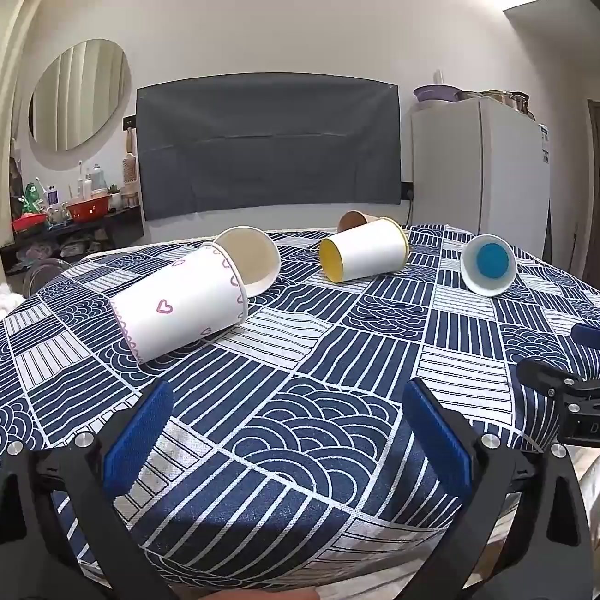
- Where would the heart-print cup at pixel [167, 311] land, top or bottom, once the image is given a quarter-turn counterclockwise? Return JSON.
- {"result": "bottom"}
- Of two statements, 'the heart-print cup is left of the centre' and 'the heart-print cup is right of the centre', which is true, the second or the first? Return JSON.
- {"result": "the first"}
